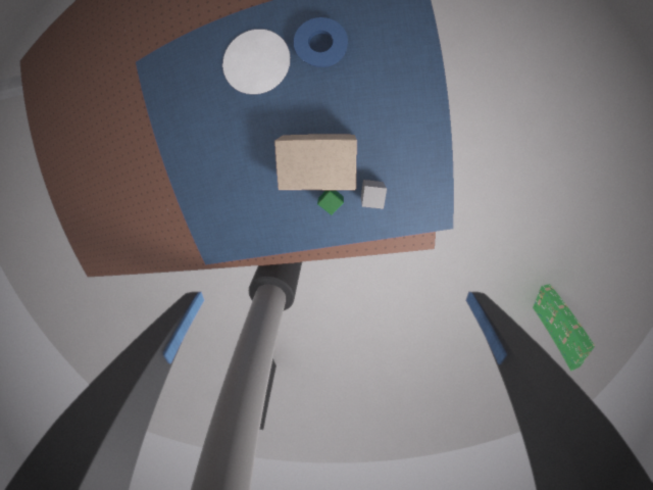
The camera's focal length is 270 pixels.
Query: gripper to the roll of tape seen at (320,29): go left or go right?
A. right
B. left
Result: B
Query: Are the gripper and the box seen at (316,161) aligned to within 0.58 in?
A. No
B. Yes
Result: A
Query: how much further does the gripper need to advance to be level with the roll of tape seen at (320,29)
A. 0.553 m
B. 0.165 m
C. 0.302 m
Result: C
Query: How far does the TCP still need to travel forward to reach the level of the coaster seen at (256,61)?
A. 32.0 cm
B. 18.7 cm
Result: A
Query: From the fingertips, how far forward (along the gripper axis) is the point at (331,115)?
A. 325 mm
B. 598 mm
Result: A
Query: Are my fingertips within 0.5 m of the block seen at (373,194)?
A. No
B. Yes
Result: B
